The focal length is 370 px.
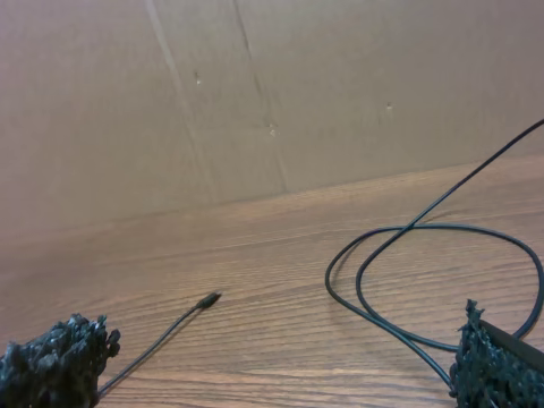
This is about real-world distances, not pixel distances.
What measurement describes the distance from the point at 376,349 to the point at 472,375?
23.9 centimetres

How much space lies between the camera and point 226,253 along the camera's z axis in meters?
0.530

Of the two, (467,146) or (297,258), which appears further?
(467,146)

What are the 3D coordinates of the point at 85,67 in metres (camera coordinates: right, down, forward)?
(-0.325, -0.239, 0.648)

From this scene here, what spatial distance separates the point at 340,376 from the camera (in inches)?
11.66

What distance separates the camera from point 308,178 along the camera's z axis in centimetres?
64.3

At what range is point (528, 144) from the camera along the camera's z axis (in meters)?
0.534

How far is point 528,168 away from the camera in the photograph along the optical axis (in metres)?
0.500

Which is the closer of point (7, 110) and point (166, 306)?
point (166, 306)

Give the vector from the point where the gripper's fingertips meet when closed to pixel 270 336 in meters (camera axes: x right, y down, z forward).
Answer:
(-0.004, 0.095, 0.265)

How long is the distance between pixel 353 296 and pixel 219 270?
0.194 metres

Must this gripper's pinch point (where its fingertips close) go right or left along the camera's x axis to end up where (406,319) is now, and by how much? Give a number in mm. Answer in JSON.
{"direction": "right", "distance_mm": 119}

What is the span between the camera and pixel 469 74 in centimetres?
51.3

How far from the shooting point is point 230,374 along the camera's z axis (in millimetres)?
331

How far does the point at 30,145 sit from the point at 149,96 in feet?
0.993

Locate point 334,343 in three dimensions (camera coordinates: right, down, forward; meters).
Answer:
(0.057, 0.126, 0.328)

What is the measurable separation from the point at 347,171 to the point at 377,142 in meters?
0.071

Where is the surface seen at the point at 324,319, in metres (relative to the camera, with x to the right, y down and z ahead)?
(0.052, 0.113, 0.359)

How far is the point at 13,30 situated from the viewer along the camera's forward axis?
64.8 cm

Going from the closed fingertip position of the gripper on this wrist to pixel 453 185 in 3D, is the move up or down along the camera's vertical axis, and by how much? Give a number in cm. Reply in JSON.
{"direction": "up", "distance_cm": 6.1}

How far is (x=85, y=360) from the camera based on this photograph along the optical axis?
87 mm

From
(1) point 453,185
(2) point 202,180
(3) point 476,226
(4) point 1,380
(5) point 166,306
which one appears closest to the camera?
(4) point 1,380

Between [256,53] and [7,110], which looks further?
[7,110]

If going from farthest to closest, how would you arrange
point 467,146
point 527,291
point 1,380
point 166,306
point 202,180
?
point 202,180, point 467,146, point 166,306, point 527,291, point 1,380

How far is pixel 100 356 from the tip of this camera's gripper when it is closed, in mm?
47

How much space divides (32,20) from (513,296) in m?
0.800

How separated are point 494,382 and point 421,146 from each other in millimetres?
545
